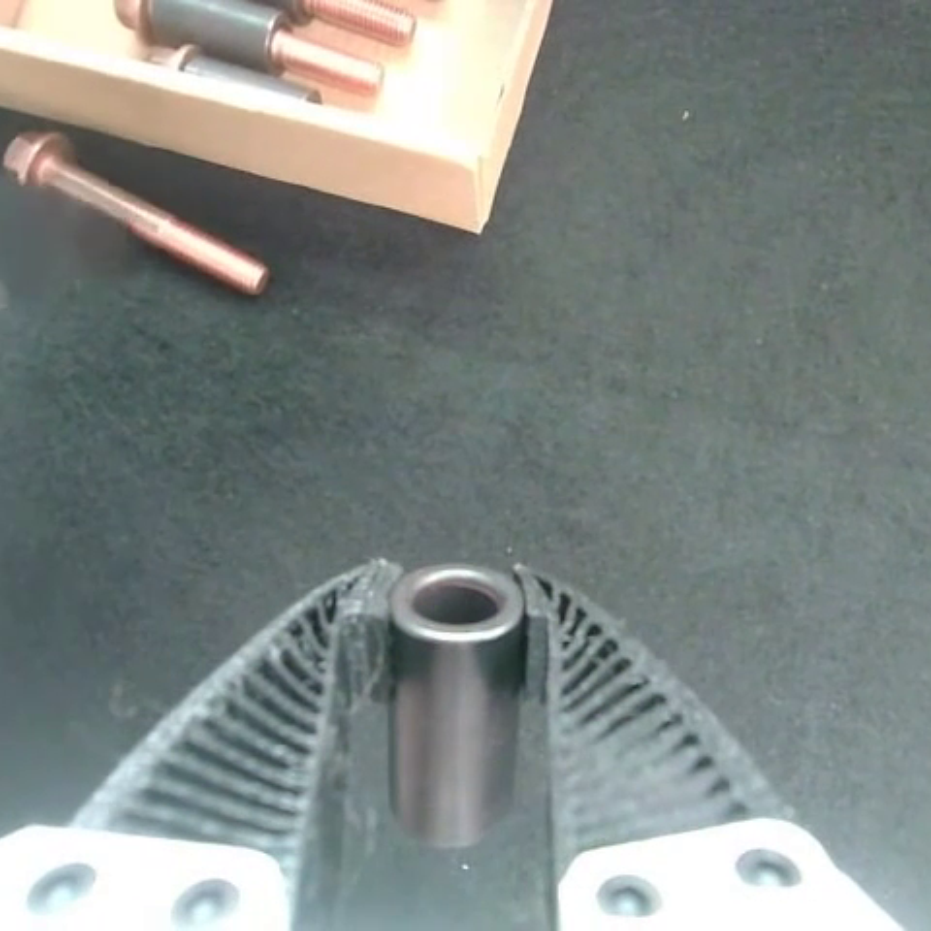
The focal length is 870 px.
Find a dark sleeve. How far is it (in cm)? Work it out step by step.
Position in the image: (452, 720)
Edge pixels: (458, 565), (458, 848)
Apparent span = 848 - 565 = 283 px
Real span ≈ 4.3 cm
Distance from the camera = focal length · real span / apparent span = 870 · 4.3 / 283 = 13.2 cm
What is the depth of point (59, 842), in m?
0.075
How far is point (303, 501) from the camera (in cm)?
23.7
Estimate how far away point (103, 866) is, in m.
0.074
